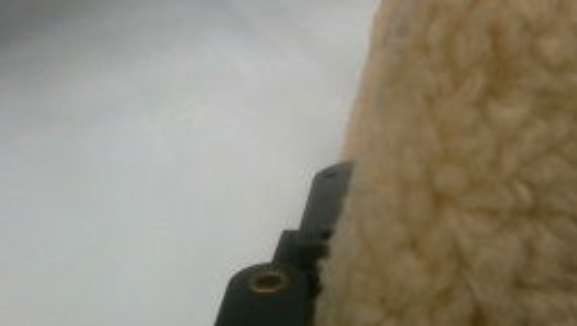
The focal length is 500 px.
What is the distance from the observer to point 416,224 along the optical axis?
61 millimetres

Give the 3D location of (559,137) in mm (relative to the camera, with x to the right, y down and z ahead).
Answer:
(32, -3, 54)

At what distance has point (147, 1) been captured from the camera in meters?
0.251

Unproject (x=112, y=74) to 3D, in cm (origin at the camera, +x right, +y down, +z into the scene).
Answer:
(-7.5, -3.9, 23.1)

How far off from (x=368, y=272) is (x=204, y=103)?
0.159 metres

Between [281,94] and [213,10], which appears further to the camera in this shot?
[213,10]

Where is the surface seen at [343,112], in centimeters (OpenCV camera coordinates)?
(2.2, -2.0, 19.6)

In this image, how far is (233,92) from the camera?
0.212m

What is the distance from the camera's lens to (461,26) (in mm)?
59

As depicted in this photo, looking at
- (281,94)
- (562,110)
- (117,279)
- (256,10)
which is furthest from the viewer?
(256,10)

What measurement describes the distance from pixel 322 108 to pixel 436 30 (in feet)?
0.451

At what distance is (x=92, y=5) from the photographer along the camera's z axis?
0.845ft

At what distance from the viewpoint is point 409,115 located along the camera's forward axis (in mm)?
64

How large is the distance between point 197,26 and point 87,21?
5.5 cm

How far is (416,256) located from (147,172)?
157mm

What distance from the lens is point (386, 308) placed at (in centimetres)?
6.2

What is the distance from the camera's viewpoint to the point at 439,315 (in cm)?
5.8

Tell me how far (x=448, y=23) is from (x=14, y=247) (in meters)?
0.187

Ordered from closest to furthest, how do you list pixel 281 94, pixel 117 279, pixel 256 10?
pixel 117 279 < pixel 281 94 < pixel 256 10

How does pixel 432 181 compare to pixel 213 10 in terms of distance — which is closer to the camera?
pixel 432 181

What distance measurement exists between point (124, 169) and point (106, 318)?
2.26 inches

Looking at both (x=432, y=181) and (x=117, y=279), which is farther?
(x=117, y=279)

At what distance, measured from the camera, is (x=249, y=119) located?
0.203m
